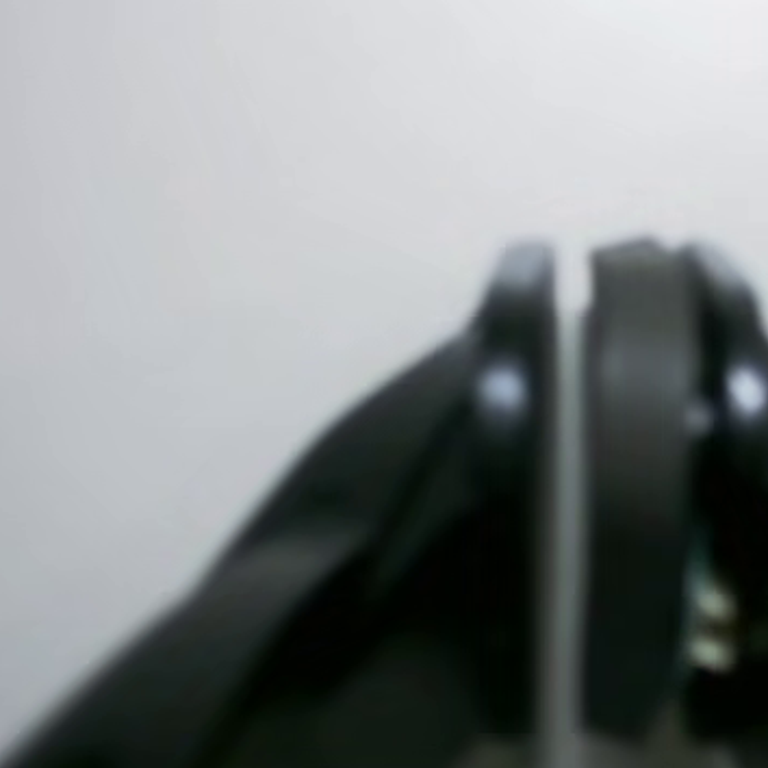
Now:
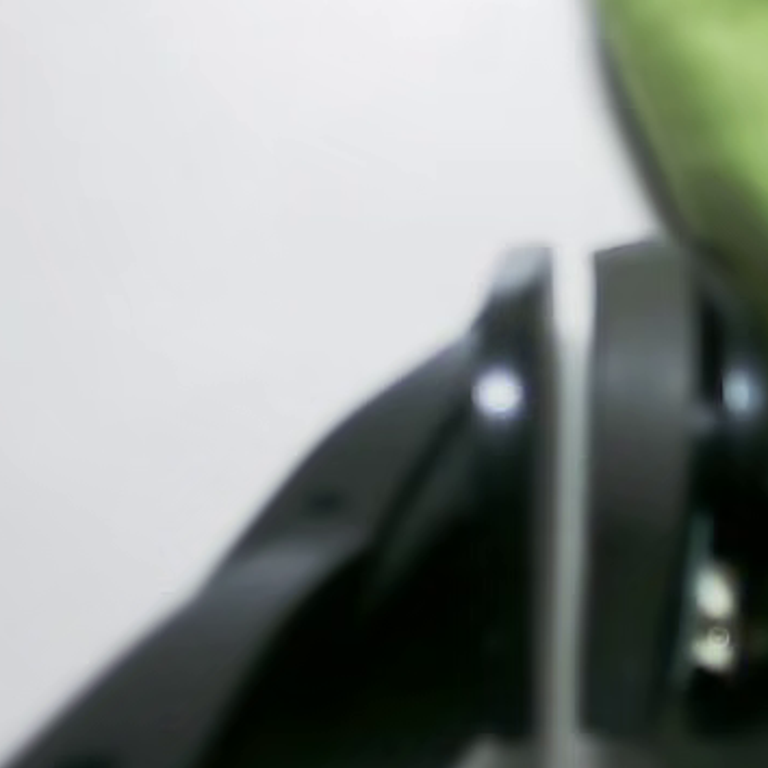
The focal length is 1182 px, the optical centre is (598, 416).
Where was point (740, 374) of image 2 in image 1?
on the gripper
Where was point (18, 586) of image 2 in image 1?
out of view
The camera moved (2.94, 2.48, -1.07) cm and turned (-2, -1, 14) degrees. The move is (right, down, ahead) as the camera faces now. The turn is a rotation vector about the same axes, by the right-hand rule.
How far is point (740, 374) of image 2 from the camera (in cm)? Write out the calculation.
Match in image 1: it moves with the camera, so can't triangulate
Depth by eye ≈ 9.7 cm
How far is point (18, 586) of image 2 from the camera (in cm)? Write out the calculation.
Match in image 1: out of view, so can't triangulate
Depth by eye ≈ 12.8 cm
